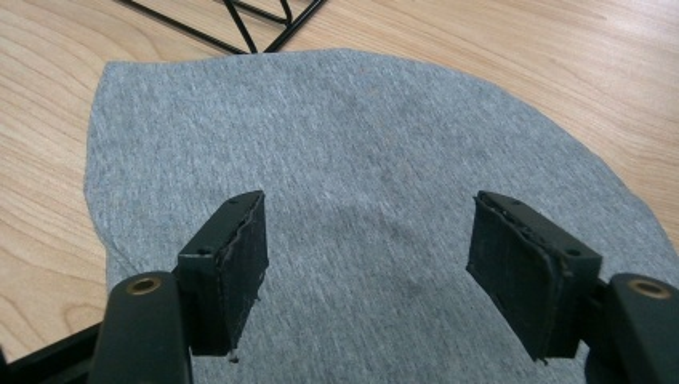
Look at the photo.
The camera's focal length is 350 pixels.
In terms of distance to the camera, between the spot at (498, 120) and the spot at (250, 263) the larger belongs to the spot at (498, 120).
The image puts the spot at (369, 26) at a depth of 0.203 m.
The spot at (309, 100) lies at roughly 0.169 m from the camera.
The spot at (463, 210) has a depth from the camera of 0.150 m.
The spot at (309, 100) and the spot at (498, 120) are 0.092 m apart.
